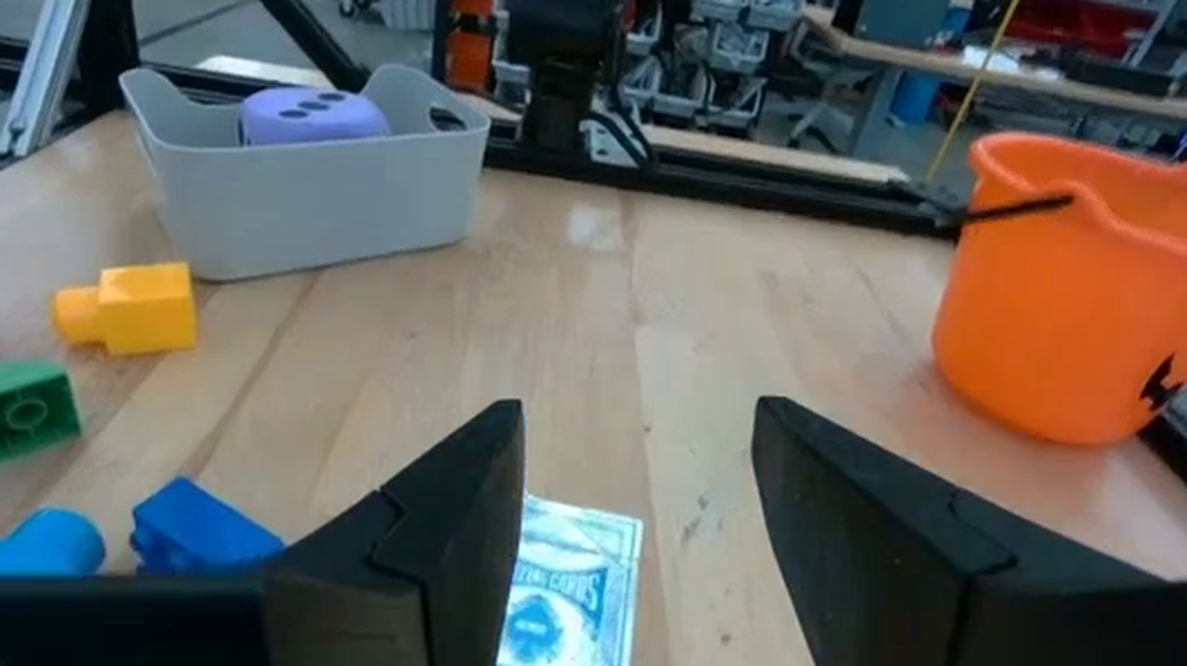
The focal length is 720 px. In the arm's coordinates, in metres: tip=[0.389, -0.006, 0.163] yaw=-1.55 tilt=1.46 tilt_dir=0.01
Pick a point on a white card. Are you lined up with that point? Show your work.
White card: pixel (569, 580)
Where the gripper would land if lowered straight down: below the picture
Gap right in the picture ~ 0.011 m
Gap up in the picture ~ 0.092 m
Picture right, in the arm's axes = (cos(yaw), sin(yaw)) = (cos(-1.55), sin(-1.55)) = (0.021, -1.000)
Picture up, in the arm's axes = (-sin(yaw), cos(yaw)) = (1.000, 0.021)
Move = gap right * picture right + gap up * picture up = 0.011 * (0.021, -1.000) + 0.092 * (1.000, 0.021) = (0.092, -0.009) m
New position = tip + move = (0.389, -0.006) + (0.092, -0.009) = (0.481, -0.015) m
Distance to move = sqrt(0.092**2 + (-0.009)**2) = 0.092 m
Lined up (within 0.02 m)? 0.092 >= 0.02, so no
